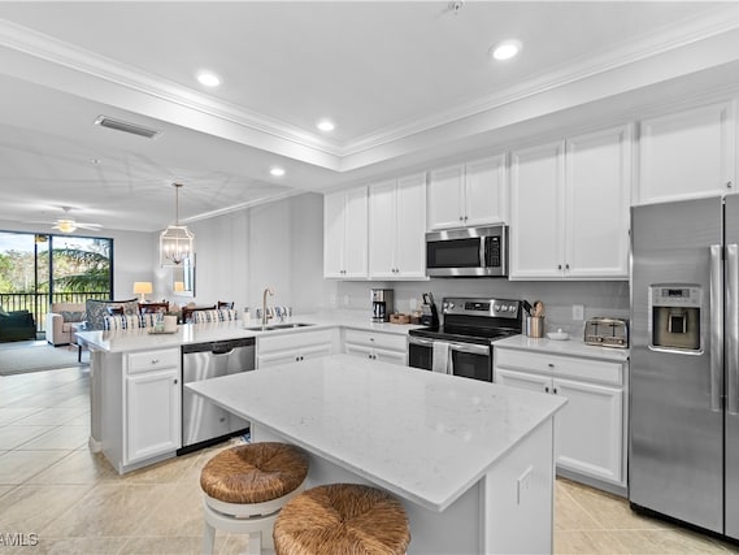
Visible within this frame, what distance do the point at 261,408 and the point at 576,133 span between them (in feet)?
8.99

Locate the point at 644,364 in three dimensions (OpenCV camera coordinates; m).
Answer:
(1.56, 0.49, 2.23)

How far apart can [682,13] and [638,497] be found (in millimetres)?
2580

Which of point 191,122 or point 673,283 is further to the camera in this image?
point 191,122

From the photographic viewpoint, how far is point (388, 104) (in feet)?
9.49

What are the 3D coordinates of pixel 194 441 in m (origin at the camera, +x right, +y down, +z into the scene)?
(-1.39, 1.29, 3.05)

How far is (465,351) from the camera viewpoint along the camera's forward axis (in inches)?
120

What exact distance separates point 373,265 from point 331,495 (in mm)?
3005

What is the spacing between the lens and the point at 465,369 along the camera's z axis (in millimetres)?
3039

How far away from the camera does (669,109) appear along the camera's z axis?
238 centimetres

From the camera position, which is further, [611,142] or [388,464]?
[611,142]

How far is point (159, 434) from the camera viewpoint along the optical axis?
2836mm

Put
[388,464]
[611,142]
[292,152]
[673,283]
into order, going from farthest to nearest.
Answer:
[292,152], [611,142], [673,283], [388,464]

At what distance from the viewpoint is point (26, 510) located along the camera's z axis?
2.30 m

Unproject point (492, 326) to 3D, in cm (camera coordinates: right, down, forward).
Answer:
(110, 44, 349)

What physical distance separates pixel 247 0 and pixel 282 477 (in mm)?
2085

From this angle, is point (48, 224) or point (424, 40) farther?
point (48, 224)

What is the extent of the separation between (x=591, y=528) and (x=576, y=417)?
619mm

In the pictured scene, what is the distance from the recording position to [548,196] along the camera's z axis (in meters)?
2.92

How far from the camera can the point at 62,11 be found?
6.12 ft

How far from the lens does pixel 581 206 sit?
2.76 meters

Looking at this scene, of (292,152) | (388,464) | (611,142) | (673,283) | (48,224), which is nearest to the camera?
(388,464)

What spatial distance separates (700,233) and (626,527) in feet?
5.42
